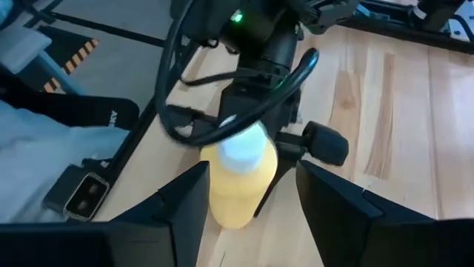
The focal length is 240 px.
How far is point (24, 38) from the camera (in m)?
0.47
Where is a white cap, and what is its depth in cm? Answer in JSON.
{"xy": [241, 149], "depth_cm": 13.4}
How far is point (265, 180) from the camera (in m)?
0.15
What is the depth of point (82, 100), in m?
0.63
